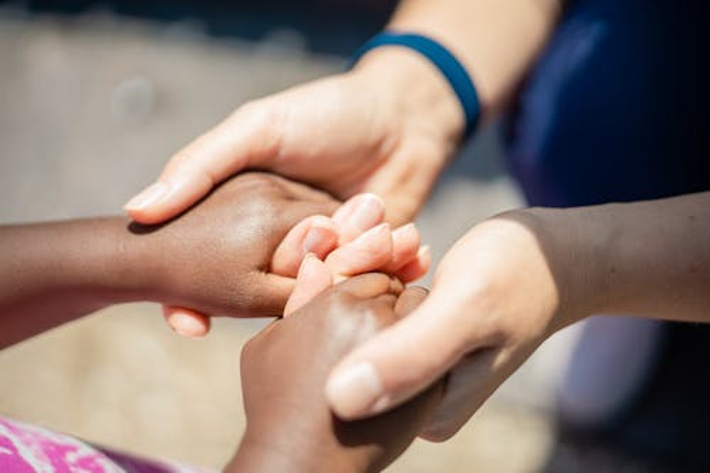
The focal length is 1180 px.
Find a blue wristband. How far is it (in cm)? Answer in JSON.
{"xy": [440, 64], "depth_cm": 56.2}
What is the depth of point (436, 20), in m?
0.577
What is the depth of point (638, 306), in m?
0.463
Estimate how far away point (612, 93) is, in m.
0.593
